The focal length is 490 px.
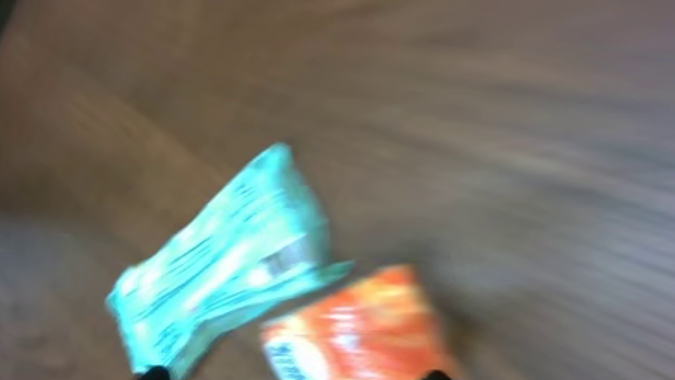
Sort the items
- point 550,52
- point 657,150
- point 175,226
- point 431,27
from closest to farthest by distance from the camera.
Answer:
1. point 657,150
2. point 550,52
3. point 431,27
4. point 175,226

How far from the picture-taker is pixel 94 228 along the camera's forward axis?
31.0cm

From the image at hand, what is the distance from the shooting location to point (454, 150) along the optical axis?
23.6cm

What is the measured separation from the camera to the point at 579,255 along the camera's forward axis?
0.690 ft

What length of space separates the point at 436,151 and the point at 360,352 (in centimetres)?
10.0

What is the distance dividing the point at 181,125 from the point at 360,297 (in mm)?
160

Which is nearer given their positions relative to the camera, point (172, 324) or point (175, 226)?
point (172, 324)

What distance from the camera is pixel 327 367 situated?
210 millimetres

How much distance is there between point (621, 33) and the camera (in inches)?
8.60

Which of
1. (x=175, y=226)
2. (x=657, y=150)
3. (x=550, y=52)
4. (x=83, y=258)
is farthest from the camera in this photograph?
(x=83, y=258)

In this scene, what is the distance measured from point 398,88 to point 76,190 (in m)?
0.23

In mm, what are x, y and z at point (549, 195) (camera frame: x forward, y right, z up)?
(218, 91, -3)

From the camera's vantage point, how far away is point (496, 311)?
21.8 centimetres

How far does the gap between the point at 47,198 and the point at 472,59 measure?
0.29m

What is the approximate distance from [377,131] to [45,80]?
26.1cm

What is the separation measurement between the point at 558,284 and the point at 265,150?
15.9 centimetres

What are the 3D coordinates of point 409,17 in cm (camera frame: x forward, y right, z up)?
(25.4, 3.6, 8.7)

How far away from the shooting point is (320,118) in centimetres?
26.3

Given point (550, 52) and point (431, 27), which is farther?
point (431, 27)

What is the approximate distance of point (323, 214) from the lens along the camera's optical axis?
0.833 feet

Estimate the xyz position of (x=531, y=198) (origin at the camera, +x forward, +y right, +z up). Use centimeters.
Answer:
(22.0, 8.4, -0.4)

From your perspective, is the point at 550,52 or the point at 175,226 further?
the point at 175,226

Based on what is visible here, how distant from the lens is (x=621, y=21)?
21.9 cm
